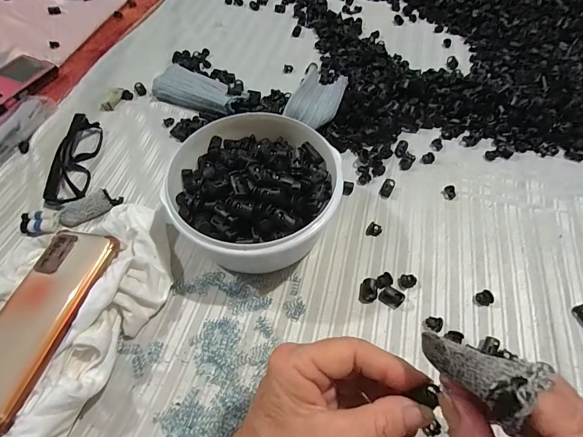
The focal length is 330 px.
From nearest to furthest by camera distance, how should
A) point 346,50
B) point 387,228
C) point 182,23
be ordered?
point 387,228, point 346,50, point 182,23

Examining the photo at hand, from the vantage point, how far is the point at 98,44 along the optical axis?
1.911 feet

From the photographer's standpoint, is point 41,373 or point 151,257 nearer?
point 41,373

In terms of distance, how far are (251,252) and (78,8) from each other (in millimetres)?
697

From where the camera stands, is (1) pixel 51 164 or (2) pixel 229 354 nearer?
(2) pixel 229 354

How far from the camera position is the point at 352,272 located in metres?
0.33

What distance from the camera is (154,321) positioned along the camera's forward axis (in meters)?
0.30

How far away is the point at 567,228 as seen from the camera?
1.185ft

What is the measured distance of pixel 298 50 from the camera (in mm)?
556

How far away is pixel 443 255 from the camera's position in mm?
348

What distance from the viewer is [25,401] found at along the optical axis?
0.788 feet

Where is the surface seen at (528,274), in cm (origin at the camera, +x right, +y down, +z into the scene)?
(23.4, 5.6, 33.6)

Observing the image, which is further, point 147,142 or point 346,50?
point 346,50

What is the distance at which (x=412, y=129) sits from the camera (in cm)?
44.3

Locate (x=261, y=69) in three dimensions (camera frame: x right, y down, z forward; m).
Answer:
(-0.048, -0.235, 0.522)

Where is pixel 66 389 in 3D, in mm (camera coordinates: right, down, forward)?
(-162, 123, 238)

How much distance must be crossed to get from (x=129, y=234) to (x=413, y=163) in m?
0.33

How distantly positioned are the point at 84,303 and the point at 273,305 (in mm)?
160

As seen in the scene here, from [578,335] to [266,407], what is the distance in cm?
28.9

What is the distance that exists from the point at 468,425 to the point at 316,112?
0.34 m

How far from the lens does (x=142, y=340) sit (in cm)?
29.6

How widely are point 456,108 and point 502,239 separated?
0.606 ft

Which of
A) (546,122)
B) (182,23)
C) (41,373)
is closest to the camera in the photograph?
(41,373)
